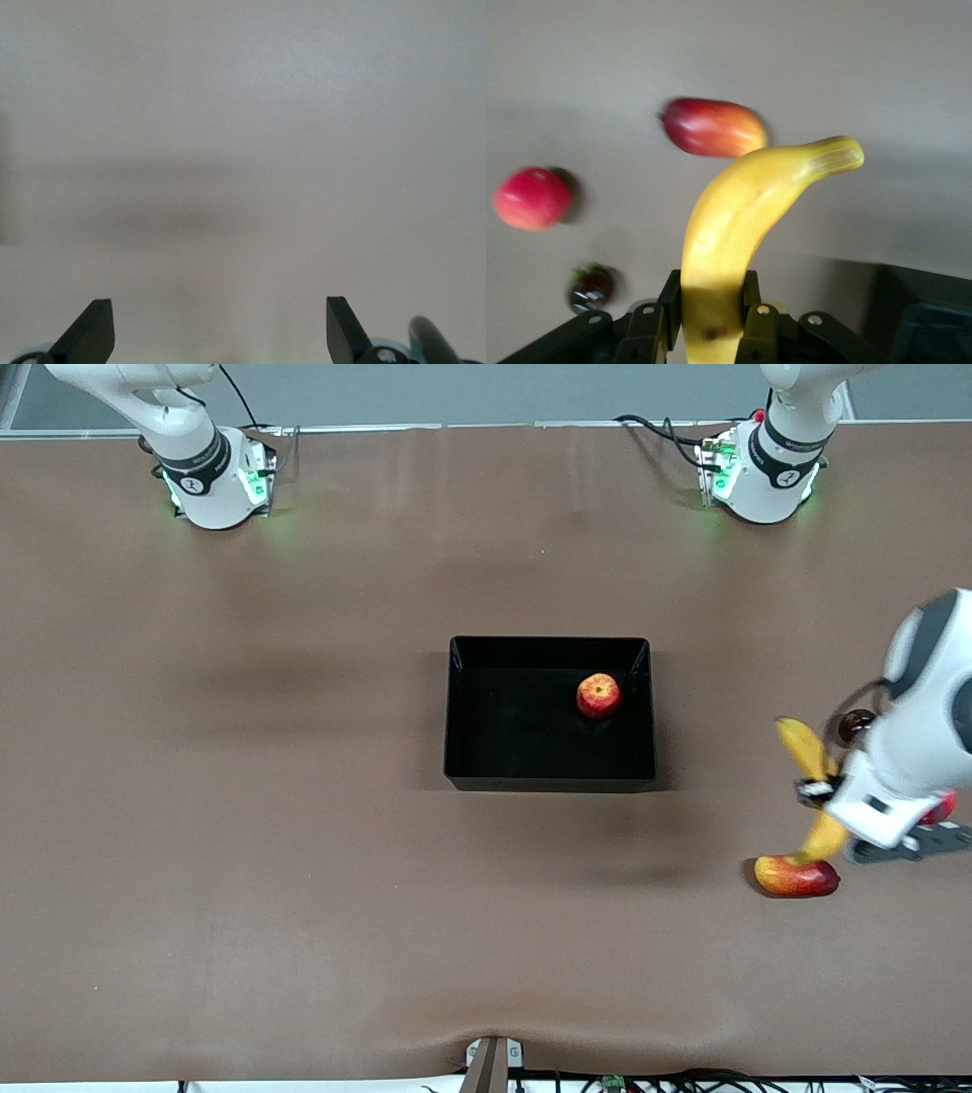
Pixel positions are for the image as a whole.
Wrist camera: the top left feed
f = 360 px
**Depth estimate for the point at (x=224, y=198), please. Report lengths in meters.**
0.663

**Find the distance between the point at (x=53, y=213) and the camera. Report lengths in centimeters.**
67.3

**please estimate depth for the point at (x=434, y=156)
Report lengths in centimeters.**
64.5

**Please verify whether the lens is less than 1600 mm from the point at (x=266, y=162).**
yes

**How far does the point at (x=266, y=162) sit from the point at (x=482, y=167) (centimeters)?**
39.0

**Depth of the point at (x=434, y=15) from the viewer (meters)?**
0.597

